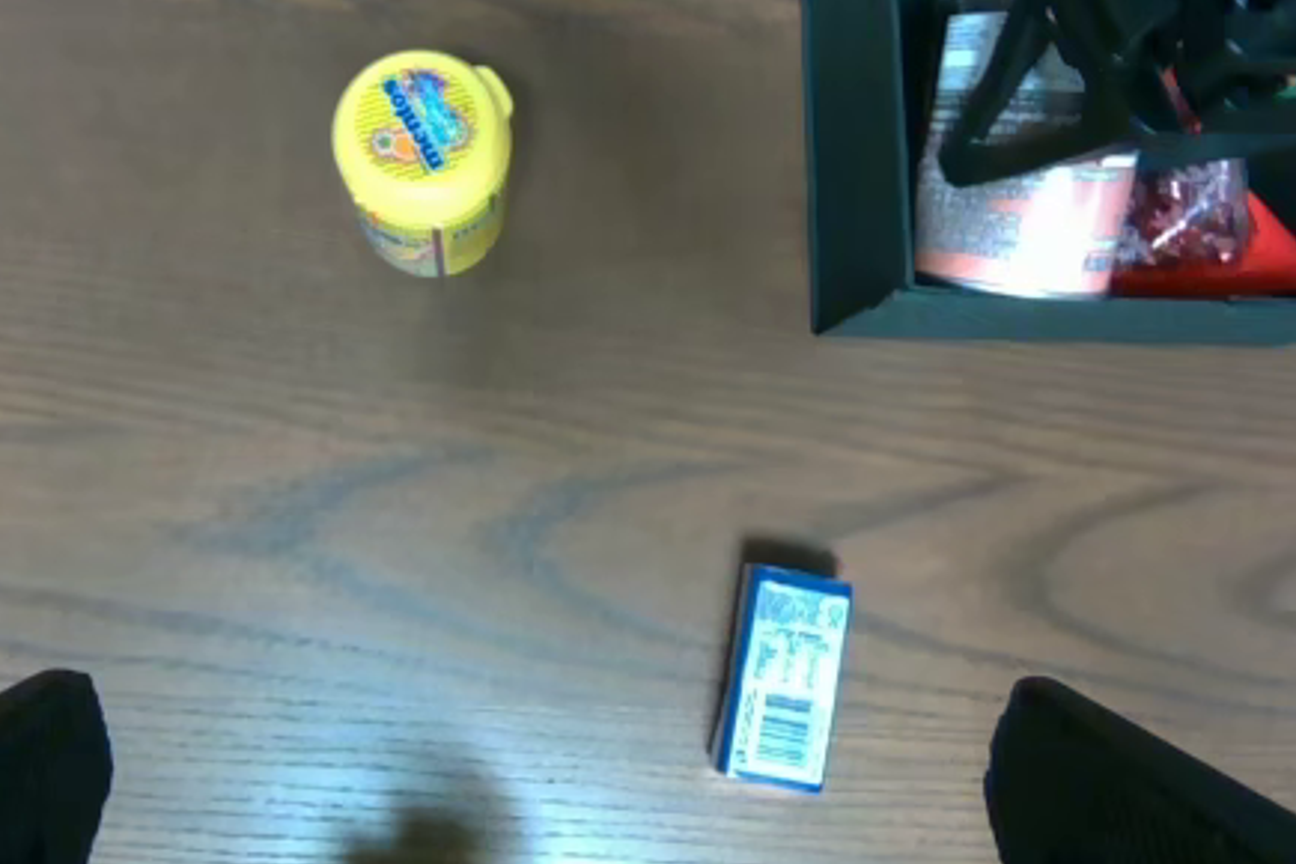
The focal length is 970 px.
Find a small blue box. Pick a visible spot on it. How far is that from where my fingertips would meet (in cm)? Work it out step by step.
Where the fingertips would meet: at (529, 727), depth ≈ 9.5 cm
Small blue box: at (793, 606), depth ≈ 35.5 cm
Forward = object depth - fingertip depth = 35.5 - 9.5 = 26.0 cm
Right of the fingertips ≈ 9.5 cm
Down from the fingertips ≈ 4.8 cm
Total distance = √(forward² + right² + down²) = √(26.0² + 9.5² + 4.8²) = 28.1 cm
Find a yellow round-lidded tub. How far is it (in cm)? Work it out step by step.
Position in the image: (424, 135)
Edges: (338, 163), (507, 163)
Size in the image = 507 - 338 = 169 px
Real size ≈ 5.3 cm
Depth = focal length · real size / size in the image = 970 · 5.3 / 169 = 30.4 cm
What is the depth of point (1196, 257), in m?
0.359
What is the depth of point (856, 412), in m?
0.391
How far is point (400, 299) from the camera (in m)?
0.387
